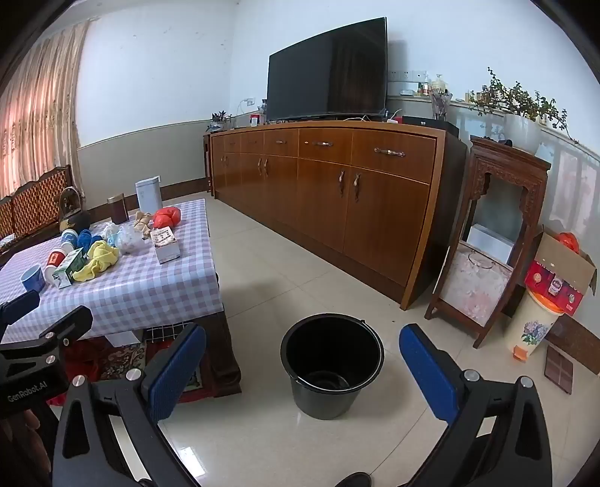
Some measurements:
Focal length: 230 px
the depth at the point at [174, 268]? In mm, please.
About 381 millimeters.

Report the depth difference of the point at [272, 72] with respect to the point at [207, 304]. In mm, please.
About 1063 millimeters.

Let me check the distance from the point at [207, 304] to the point at [270, 292]. In mm, please.
About 635 millimeters.

Note to self: check how much farther the point at [161, 119] is from the camera than the point at [454, 307]. In mm, please.
About 1229 millimeters.

What depth would a depth sensor at the camera report for the point at [383, 308]? In mm, please.
About 963 millimeters.

Say how far the point at [383, 308] is from the point at [174, 268]. In mm, please.
About 859 millimeters.

